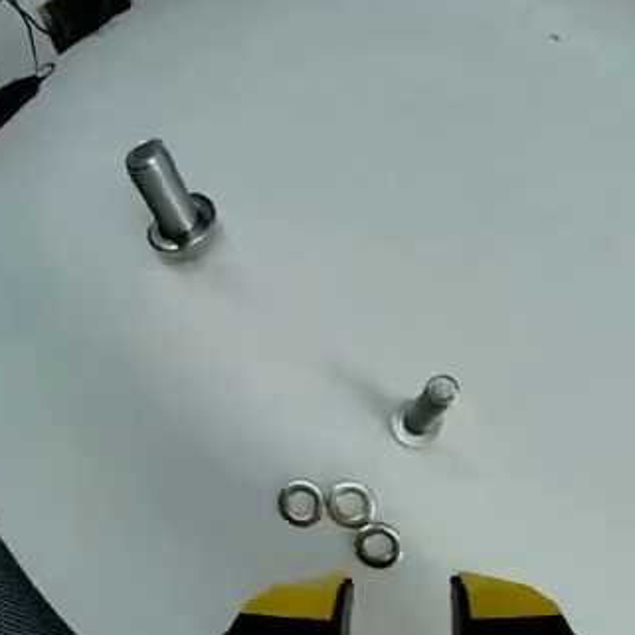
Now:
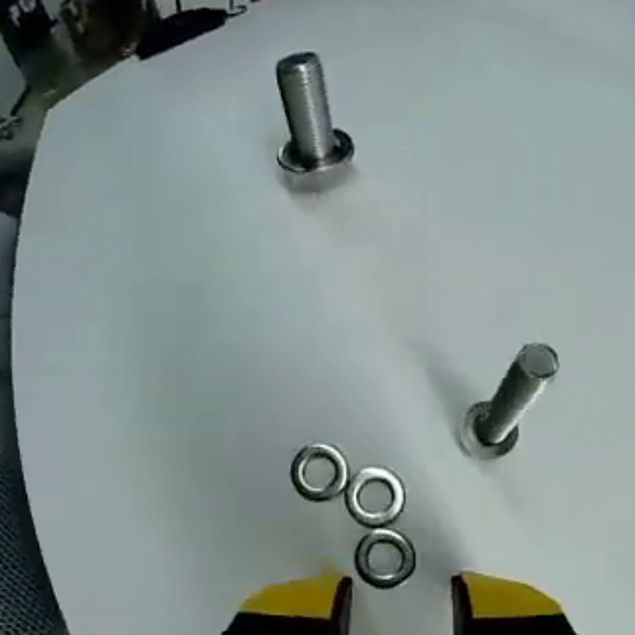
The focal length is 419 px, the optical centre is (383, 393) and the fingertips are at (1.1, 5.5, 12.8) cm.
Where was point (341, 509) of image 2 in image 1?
[328, 521]
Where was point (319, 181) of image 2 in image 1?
[194, 250]
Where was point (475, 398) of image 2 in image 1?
[399, 397]
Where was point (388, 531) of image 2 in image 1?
[375, 525]
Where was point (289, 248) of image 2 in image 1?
[189, 323]
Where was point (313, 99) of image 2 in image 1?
[168, 184]
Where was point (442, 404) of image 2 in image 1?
[372, 413]
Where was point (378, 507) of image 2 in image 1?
[357, 510]
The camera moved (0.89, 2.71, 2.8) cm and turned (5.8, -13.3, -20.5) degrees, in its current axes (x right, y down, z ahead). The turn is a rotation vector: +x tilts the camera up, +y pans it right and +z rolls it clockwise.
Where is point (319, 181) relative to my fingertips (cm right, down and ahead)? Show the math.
Match in image 1: (194, 250)
Lens distortion: large, but it mostly cancels out here
With the camera's turn undone = (194, 250) rotated by (-5.8, 13.3, 20.5) degrees = (352, 267)
Shift in y = 267 - 181 = 86 px
Pixels from centre = 267 - 393 = -126 px
Depth = (focal length * move down - pixels from centre * move ahead) / shift = (419 * 2.71 - (-126) * 2.8) / 86 = (1135.49 - (-352.8)) / 86 = 1488.29 / 86 = 17.3 cm
Right of the camera ≈ -2.9 cm
Down from the camera ≈ -9.7 cm
Offset = (right, down, depth) - fingertips = (-2.9, -9.7, 17.3) - (1.1, 5.5, 12.8) = (-4.0, -15.2, 4.5) cm
Would closing now pinch that exact spot? no
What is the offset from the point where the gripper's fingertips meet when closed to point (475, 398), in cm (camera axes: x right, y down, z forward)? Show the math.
Match in image 1: (399, 397)
Lens distortion: small
With the camera's turn undone = (399, 397) rotated by (-5.8, 13.3, 20.5) degrees = (487, 463)
Shift in y = 463 - 398 = 65 px
Pixels from centre = 463 - 393 = 70 px
Depth = (focal length * move down - pixels from centre * move ahead) / shift = (419 * 2.71 - 70 * 2.8) / 65 = (1135.49 - 196) / 65 = 939.49 / 65 = 14.5 cm
Right of the camera = (x - centre x) * depth / focal length = (475 - 383) * 14.5 / 419 = 3.2 cm
Down from the camera = (y - centre y) * depth / focal length = (398 - 393) * 14.5 / 419 = 0.2 cm
Offset = (right, down, depth) - fingertips = (3.2, 0.2, 14.5) - (1.1, 5.5, 12.8) = (2.1, -5.3, 1.7) cm
Would closing now pinch that exact spot? no
